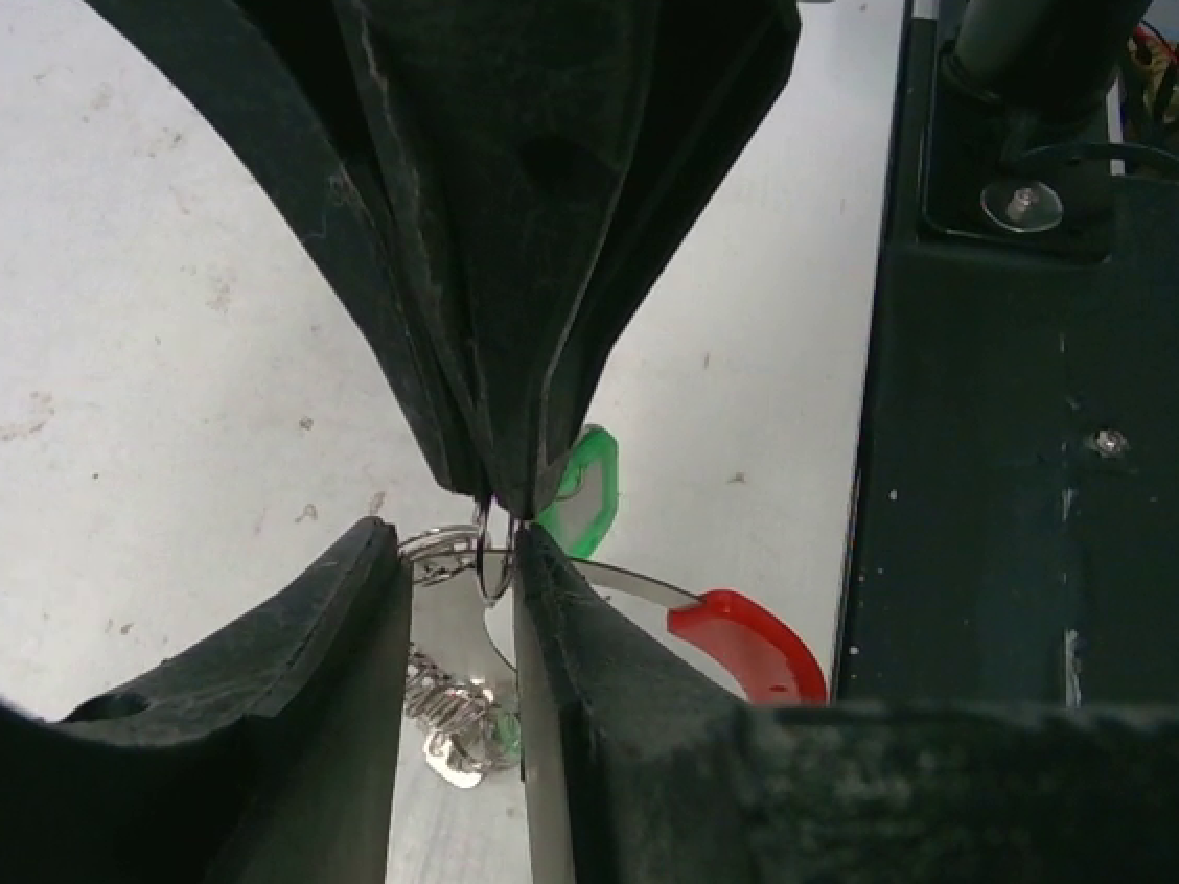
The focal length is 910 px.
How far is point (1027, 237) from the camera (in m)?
0.35
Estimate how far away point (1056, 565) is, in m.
0.29
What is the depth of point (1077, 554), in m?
0.29
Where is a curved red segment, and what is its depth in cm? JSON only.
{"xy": [726, 623], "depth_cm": 17.4}
